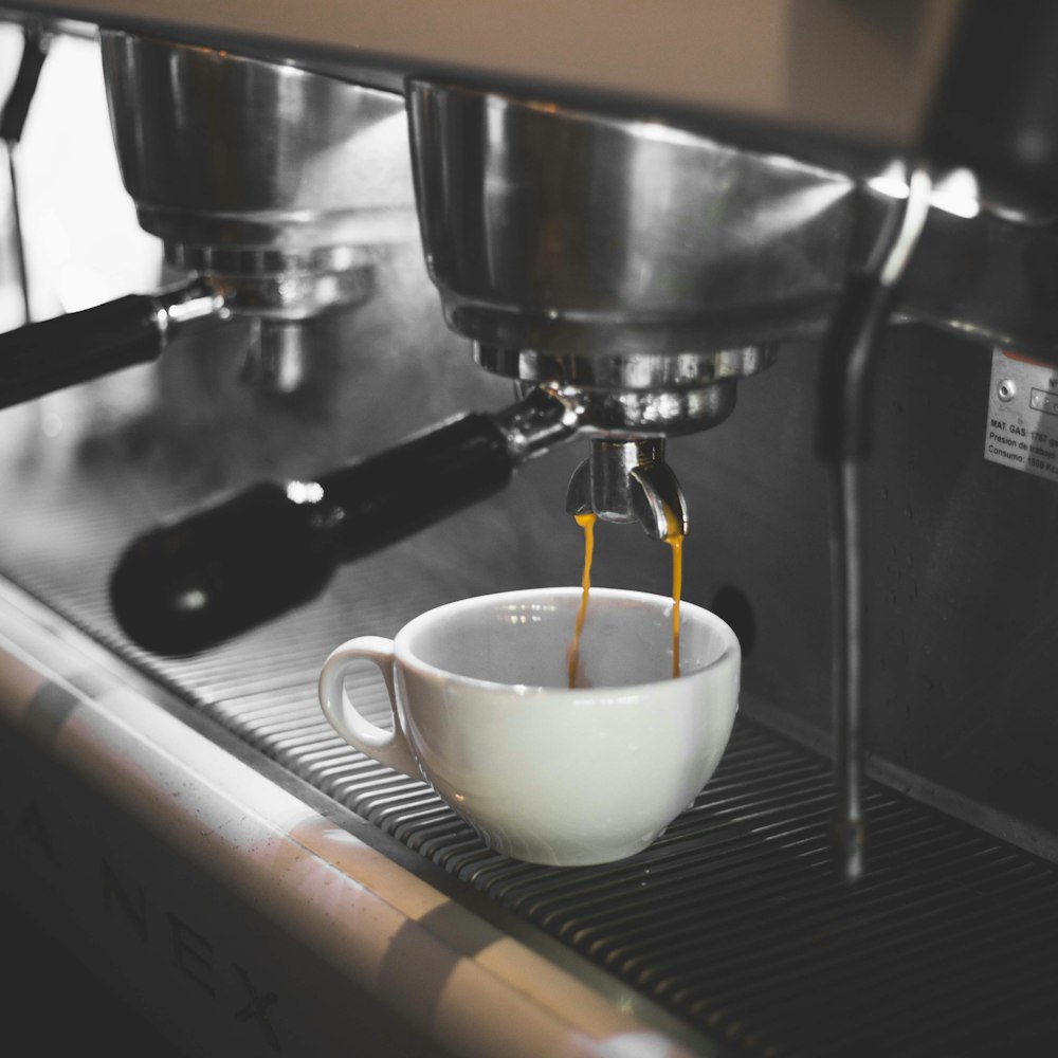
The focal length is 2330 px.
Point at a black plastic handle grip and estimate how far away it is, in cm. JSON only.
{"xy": [294, 539], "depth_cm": 58.4}
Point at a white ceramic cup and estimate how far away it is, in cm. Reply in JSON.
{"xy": [545, 724], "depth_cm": 61.2}
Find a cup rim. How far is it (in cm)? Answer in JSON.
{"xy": [517, 595], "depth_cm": 69.5}
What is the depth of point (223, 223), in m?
0.748
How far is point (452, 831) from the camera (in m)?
0.680
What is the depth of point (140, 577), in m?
0.582
